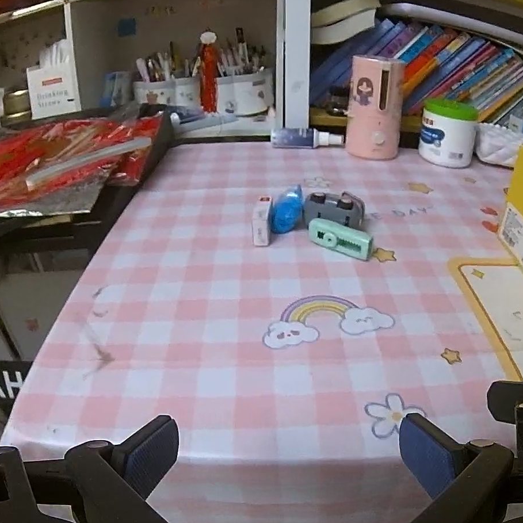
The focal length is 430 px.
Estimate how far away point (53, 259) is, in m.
0.94
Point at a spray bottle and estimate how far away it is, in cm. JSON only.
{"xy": [305, 137], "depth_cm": 67.3}
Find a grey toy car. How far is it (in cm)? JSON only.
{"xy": [335, 207], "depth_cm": 43.4}
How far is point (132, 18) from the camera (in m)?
0.79
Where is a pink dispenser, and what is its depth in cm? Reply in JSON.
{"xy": [374, 108], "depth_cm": 60.0}
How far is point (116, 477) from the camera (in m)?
0.08
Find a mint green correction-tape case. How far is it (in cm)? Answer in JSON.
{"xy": [340, 240], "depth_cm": 42.4}
